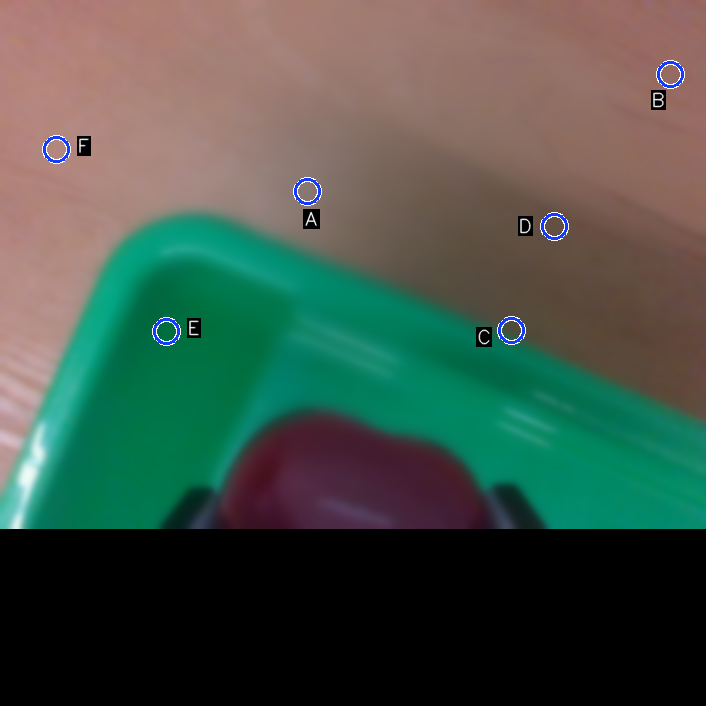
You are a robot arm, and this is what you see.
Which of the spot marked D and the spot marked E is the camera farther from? the spot marked D
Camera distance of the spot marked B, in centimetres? 29.9 cm
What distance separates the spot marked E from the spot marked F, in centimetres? 16.0 cm
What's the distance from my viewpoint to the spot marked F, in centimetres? 31.7 cm
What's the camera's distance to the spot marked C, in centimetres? 30.1 cm
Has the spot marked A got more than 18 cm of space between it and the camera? yes
